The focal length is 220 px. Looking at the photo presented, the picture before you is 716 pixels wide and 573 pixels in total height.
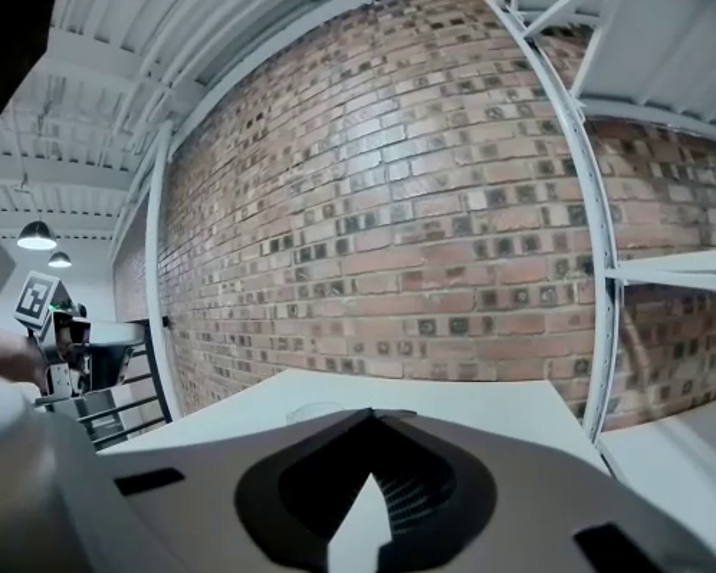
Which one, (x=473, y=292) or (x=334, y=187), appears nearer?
(x=473, y=292)

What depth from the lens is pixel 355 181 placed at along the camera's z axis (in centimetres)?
61.7

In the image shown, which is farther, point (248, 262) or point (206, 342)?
point (206, 342)

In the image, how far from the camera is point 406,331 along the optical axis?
1.822ft

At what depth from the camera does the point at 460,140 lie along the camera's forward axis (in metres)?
0.474

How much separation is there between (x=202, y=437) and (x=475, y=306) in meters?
0.680

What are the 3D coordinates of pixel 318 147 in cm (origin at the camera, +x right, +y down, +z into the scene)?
(-14.0, -48.3, 68.2)

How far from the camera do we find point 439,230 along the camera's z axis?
20.13 inches

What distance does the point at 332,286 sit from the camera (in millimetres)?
660

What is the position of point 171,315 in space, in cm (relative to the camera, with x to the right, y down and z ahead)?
(-142.6, 19.8, 137.4)

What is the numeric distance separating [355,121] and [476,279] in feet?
2.006

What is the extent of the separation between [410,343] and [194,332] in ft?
4.285

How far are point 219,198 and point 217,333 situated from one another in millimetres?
690

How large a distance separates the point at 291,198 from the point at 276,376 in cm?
61.9

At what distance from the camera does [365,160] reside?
600 mm

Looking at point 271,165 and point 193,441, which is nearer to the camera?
point 193,441

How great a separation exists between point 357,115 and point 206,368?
1.470 metres

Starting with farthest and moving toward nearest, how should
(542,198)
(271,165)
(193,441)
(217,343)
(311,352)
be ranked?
(217,343) → (271,165) → (311,352) → (542,198) → (193,441)

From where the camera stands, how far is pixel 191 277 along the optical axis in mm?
1146

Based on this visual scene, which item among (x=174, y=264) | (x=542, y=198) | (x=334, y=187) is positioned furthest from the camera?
(x=174, y=264)

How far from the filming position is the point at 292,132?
0.741 metres

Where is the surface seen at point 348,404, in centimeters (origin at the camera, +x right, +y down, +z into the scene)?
(-2.4, 27.6, 46.5)

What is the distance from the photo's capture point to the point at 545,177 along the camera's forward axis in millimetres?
383
